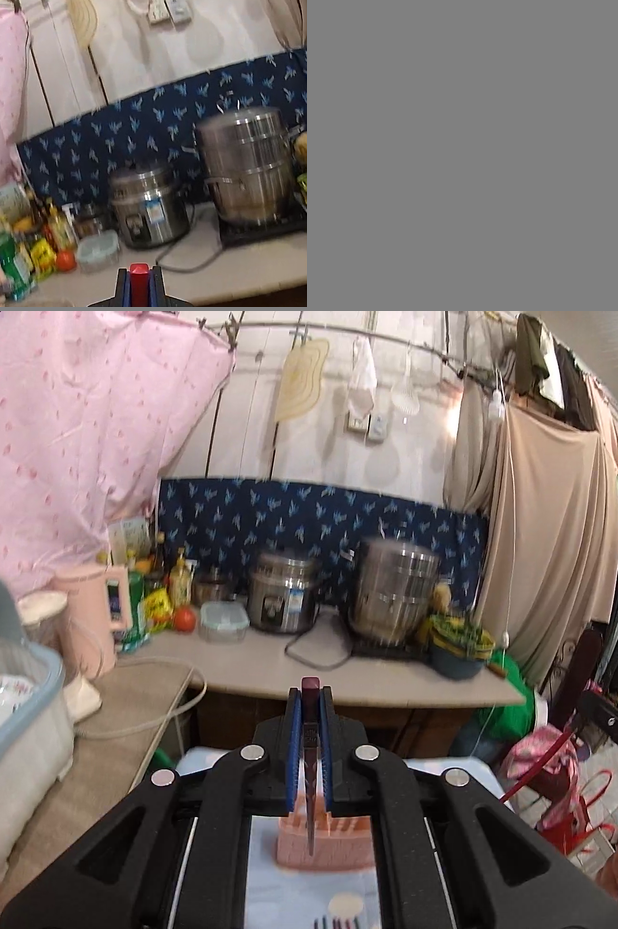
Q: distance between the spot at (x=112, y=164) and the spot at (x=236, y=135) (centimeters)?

about 62 cm

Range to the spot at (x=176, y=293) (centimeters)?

about 68 cm

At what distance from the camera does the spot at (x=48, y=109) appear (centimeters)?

about 137 cm

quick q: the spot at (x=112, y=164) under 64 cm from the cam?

no

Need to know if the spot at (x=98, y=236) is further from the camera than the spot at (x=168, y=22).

no

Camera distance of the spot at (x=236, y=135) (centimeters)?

about 78 cm

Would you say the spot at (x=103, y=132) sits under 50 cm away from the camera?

no

